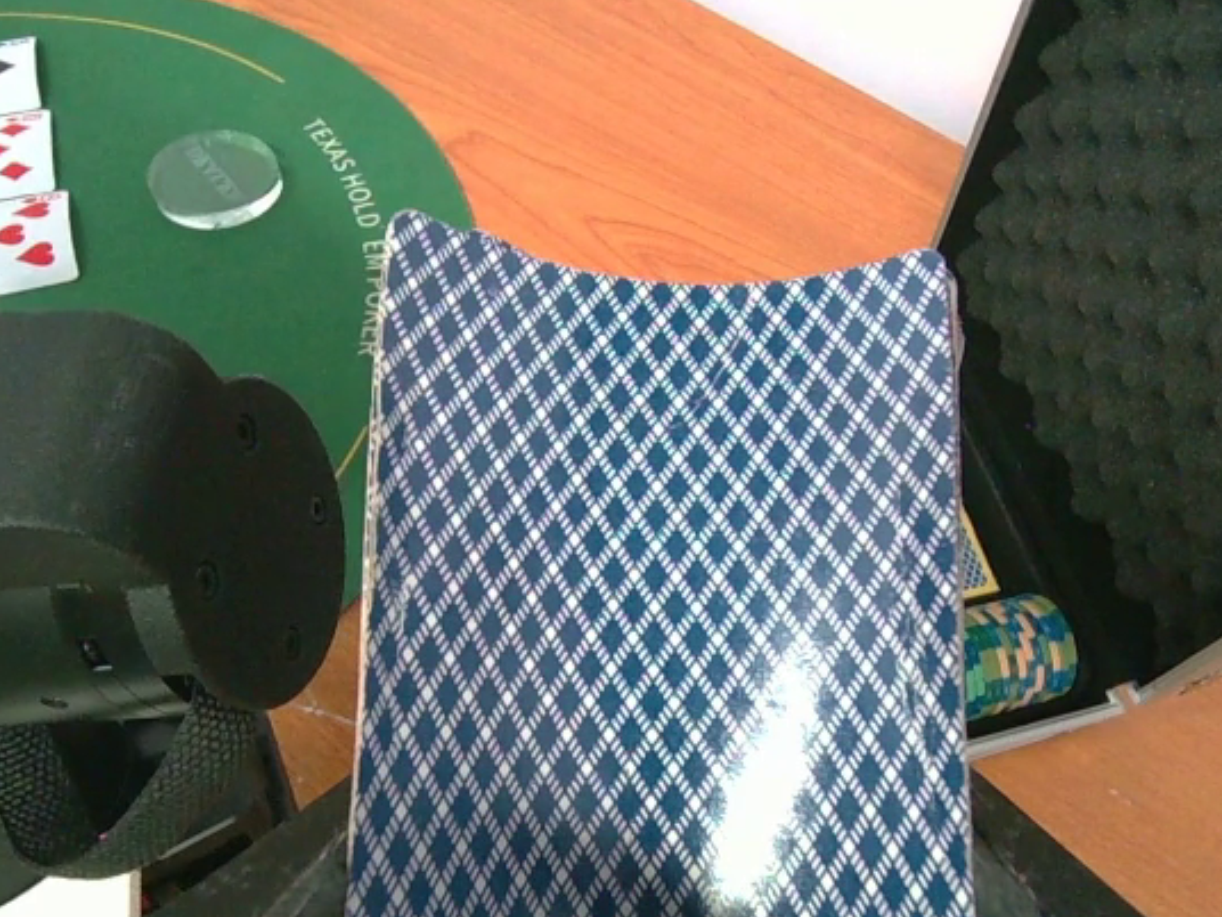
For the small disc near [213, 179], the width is 62 mm.
